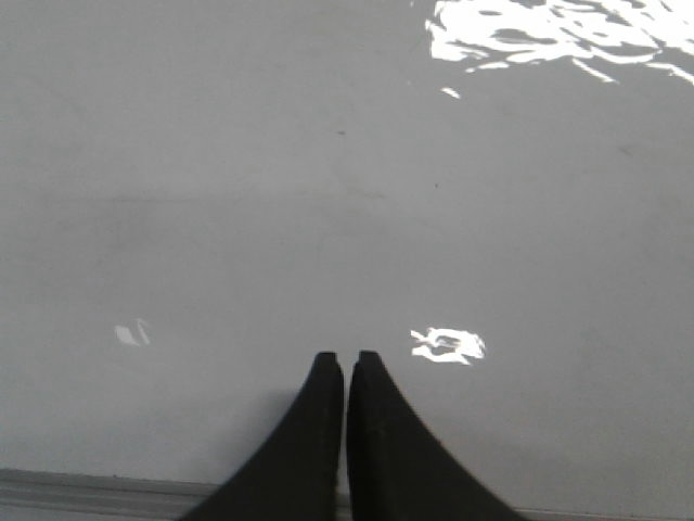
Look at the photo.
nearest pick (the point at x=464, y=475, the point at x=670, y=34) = The point at x=464, y=475
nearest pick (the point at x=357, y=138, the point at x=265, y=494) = The point at x=265, y=494
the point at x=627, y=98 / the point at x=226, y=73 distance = 0.11 m
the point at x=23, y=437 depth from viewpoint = 0.15 m
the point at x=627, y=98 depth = 0.15 m
